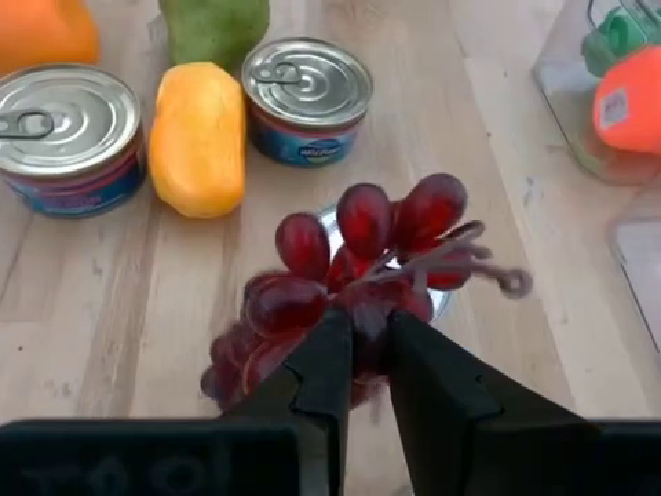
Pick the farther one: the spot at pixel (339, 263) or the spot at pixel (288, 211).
The spot at pixel (288, 211)
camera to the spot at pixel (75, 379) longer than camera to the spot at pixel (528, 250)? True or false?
False
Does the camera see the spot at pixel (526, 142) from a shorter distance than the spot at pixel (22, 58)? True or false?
False
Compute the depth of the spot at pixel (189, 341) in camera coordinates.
Approximately 0.230 m
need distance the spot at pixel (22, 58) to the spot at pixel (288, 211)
Approximately 0.182 m
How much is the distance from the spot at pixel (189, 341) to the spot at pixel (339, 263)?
Approximately 0.139 m
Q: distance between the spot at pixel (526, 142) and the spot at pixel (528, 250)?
Approximately 0.104 m
